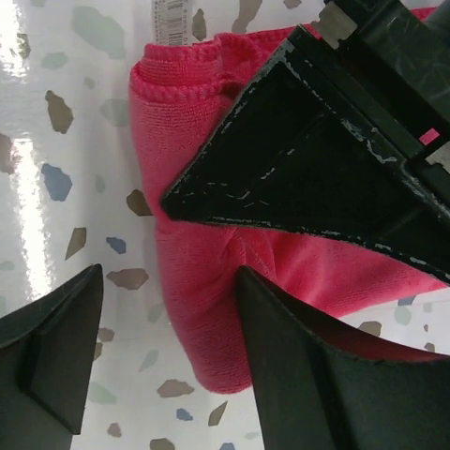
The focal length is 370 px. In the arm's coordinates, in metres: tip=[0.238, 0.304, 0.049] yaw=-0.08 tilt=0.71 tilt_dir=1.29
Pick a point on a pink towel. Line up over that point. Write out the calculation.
Pink towel: pixel (185, 88)
Spot straight below the gripper: (165, 268)
Error right in the picture ≈ 0.004 m
Error up in the picture ≈ 0.071 m
Picture right, in the arm's axes = (cos(yaw), sin(yaw)) = (cos(-0.08), sin(-0.08)) = (0.997, -0.080)
Picture up, in the arm's axes = (-sin(yaw), cos(yaw)) = (0.080, 0.997)
Move = error right × picture right + error up × picture up = 0.004 × (0.997, -0.080) + 0.071 × (0.080, 0.997) = (0.010, 0.070) m
Goal = tip + move = (0.238, 0.304) + (0.010, 0.070) = (0.248, 0.374) m
Length of the move = √(0.010² + 0.070²) = 0.071 m
Lined up to begin with (within 0.02 m)? 0.071 ≥ 0.02, so no
